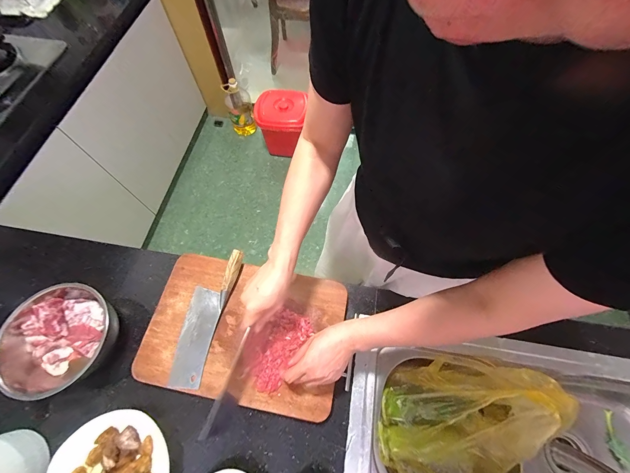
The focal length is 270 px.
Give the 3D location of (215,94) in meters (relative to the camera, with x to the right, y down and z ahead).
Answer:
(-0.634, -0.908, 1.724)

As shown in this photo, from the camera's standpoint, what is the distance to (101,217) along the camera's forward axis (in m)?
1.121

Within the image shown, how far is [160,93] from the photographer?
133.4 cm

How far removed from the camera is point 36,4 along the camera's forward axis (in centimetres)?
98.1

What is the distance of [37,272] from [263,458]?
0.628 m

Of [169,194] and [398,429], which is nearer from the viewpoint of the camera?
[398,429]

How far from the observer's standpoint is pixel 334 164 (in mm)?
454

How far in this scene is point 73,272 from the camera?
60.4cm

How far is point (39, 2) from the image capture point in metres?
0.988

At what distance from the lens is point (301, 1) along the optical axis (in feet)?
5.391

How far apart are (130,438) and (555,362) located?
0.845 metres

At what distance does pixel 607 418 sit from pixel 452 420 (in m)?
0.474

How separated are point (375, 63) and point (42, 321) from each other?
716 millimetres

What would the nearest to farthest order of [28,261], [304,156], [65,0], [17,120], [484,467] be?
[304,156] < [484,467] < [28,261] < [17,120] < [65,0]

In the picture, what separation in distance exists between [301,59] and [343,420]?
7.554 ft

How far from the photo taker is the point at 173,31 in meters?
1.300

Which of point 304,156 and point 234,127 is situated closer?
point 304,156

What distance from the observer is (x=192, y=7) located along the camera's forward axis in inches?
50.85

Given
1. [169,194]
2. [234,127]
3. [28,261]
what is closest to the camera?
[28,261]

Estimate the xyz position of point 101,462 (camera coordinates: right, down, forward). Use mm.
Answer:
(-359, 381, 454)

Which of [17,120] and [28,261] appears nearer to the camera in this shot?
[28,261]

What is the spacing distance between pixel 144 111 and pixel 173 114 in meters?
0.214

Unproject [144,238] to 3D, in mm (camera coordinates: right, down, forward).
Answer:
(-887, 10, 1400)
